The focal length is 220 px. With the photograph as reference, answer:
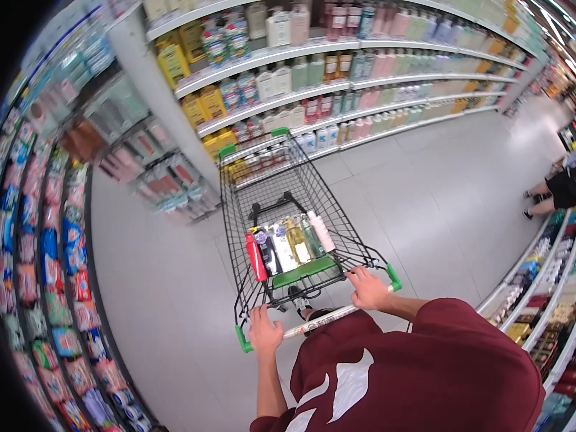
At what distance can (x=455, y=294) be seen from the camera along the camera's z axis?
1.50 meters

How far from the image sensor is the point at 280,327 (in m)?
0.57

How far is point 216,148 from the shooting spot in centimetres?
120.9

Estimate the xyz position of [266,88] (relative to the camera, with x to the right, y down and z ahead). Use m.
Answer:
(-0.126, -0.632, 0.964)

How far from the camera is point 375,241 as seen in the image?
1.73m

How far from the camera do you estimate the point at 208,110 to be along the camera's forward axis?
95.2 cm

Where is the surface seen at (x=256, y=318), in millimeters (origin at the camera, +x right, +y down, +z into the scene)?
(-98, 293, 584)

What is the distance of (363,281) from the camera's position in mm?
590

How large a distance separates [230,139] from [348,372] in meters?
1.26

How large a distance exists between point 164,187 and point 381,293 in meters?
1.19

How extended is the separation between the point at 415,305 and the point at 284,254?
65.4 centimetres

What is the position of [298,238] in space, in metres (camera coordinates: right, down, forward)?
(0.047, 0.103, 1.012)

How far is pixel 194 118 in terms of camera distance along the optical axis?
945 millimetres

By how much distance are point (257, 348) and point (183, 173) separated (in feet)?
3.08

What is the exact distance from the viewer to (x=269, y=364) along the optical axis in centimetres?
47.1

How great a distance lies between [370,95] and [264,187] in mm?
973

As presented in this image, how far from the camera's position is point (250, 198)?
1224 millimetres

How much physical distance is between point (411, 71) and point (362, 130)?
631mm
